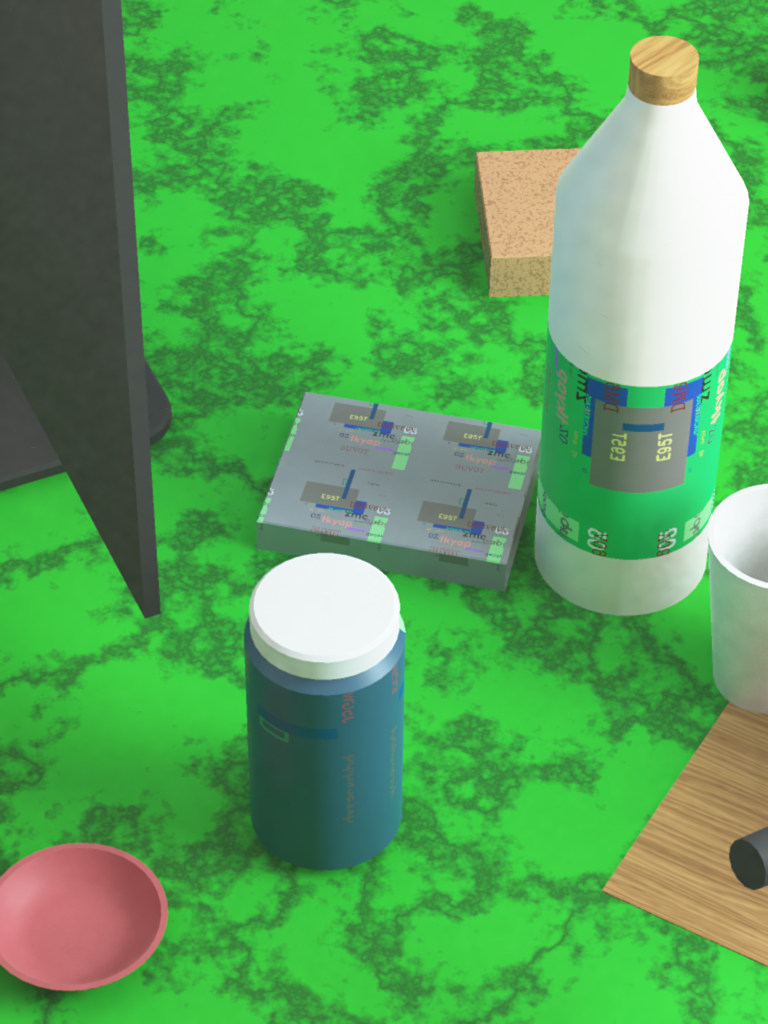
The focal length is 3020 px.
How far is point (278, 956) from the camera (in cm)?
136.2
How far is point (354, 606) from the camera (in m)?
1.31
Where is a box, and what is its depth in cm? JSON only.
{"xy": [402, 490], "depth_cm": 154.6}
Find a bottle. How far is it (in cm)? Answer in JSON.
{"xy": [638, 345], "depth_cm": 138.7}
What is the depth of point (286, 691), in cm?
130.9
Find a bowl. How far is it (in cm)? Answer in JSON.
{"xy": [79, 916], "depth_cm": 137.2}
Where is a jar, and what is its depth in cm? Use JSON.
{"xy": [325, 711], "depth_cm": 131.3}
